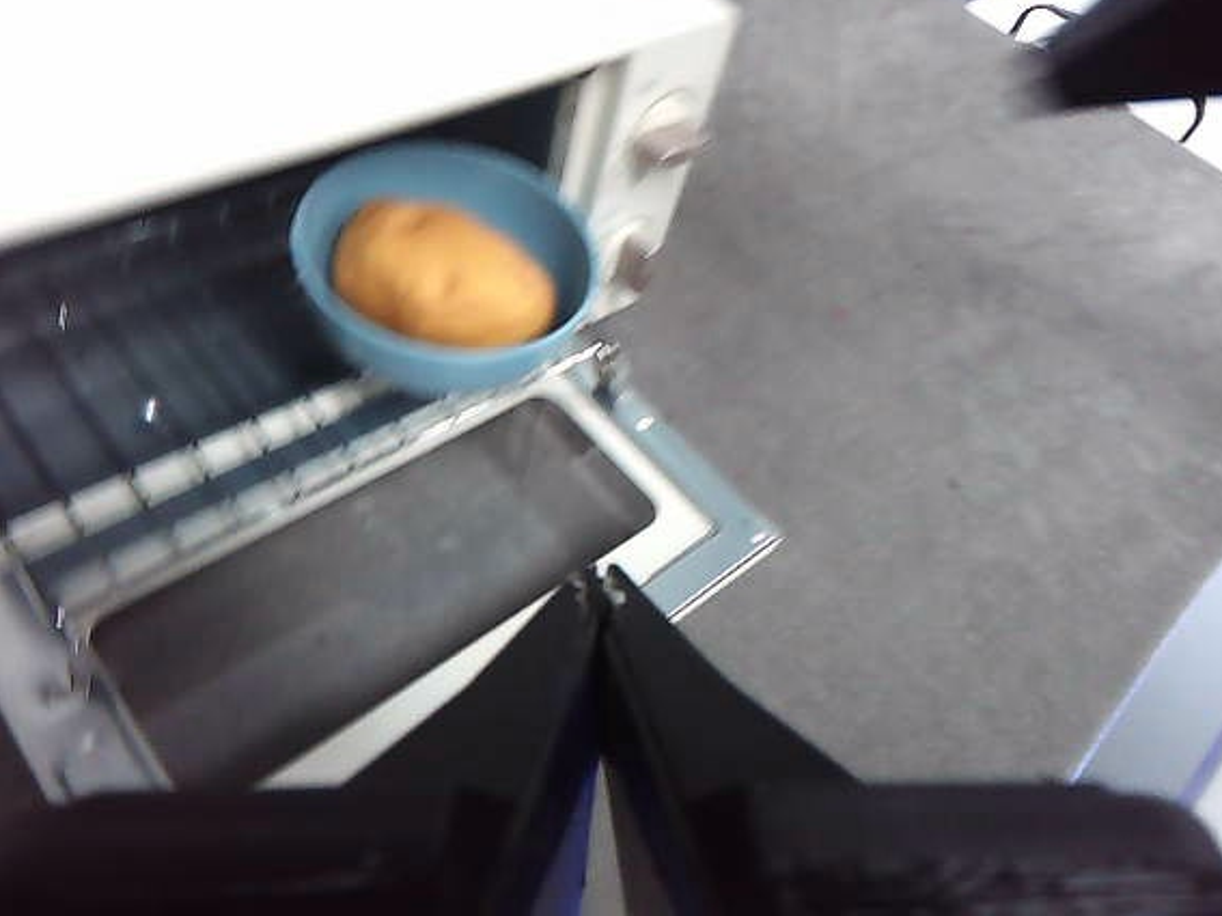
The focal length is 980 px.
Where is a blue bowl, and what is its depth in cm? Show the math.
Pixel: (498, 188)
Edge pixels: (311, 297), (585, 229)
Apparent span = sqrt((585 - 311)^2 + (297 - 229)^2) = 282 px
Physical span ≈ 11.8 cm
Distance = focal length * physical span / apparent span = 980 * 11.8 / 282 = 41.0 cm
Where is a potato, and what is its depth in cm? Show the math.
Pixel: (421, 268)
Edge pixels: (334, 250), (555, 299)
Apparent span = sqrt((555 - 334)^2 + (299 - 250)^2) = 226 px
Physical span ≈ 9.4 cm
Distance = focal length * physical span / apparent span = 980 * 9.4 / 226 = 40.8 cm
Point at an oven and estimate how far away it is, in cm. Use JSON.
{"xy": [216, 559], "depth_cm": 43.5}
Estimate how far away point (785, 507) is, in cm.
52.0
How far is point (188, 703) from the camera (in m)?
0.394
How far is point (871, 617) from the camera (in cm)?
48.8
